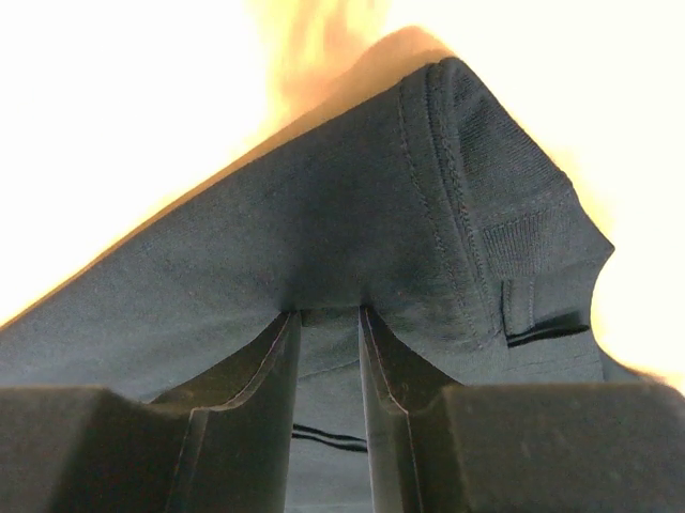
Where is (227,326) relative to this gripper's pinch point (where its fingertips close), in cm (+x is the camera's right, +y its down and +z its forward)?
(-3.6, 0.4, -0.1)

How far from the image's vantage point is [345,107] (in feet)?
0.326

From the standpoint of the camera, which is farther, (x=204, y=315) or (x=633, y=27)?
(x=204, y=315)

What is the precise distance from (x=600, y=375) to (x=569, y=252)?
82 millimetres

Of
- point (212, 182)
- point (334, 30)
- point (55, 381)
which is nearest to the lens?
point (334, 30)

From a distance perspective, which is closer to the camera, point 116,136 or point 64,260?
point 116,136

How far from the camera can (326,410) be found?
19.5 cm

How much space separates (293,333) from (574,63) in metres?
0.101

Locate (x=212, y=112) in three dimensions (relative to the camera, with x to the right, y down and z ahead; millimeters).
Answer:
(-32, -35, 99)

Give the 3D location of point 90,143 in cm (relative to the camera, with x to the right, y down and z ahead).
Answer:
(-6.3, -2.9, 10.3)

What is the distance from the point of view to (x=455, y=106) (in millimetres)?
94

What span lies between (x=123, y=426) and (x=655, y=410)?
0.150 feet

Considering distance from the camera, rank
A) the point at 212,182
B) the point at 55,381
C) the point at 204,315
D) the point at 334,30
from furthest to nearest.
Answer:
1. the point at 55,381
2. the point at 204,315
3. the point at 212,182
4. the point at 334,30

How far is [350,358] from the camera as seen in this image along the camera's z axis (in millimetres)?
166

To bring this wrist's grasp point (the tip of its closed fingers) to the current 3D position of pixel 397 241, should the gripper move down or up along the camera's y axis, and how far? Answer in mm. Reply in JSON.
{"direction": "up", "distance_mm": 25}

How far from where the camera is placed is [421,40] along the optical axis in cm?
9.0

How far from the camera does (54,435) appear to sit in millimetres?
32

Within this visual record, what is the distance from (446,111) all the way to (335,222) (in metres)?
0.043

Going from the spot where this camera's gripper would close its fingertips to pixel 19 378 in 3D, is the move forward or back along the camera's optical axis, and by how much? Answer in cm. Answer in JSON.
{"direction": "forward", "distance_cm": 2.4}

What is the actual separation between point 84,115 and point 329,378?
5.02 inches

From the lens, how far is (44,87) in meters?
0.093

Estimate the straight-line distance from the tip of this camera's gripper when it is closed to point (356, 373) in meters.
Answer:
0.039

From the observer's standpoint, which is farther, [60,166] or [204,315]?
[204,315]

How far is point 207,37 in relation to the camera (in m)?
0.088

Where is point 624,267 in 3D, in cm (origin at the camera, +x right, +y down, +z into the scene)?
(9.6, 0.3, 14.3)

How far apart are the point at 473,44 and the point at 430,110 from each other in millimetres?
17

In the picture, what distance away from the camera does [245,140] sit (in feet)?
0.343
